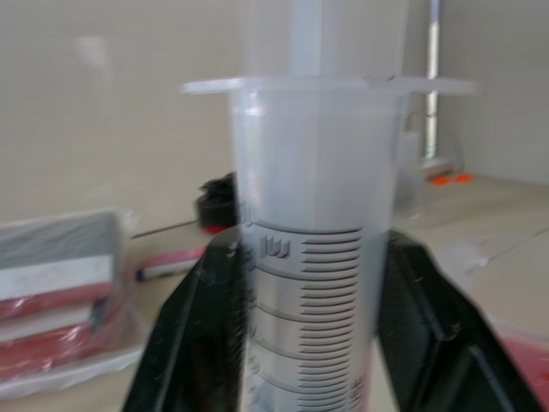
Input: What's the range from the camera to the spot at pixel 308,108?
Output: 6.4 cm
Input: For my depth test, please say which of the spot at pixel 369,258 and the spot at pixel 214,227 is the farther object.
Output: the spot at pixel 214,227
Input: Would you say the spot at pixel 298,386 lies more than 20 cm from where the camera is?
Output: no
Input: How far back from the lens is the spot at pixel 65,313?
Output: 27.2 cm
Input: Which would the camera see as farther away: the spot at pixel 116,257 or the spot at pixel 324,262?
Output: the spot at pixel 116,257
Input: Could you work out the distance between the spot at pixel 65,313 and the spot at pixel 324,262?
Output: 28.2 cm
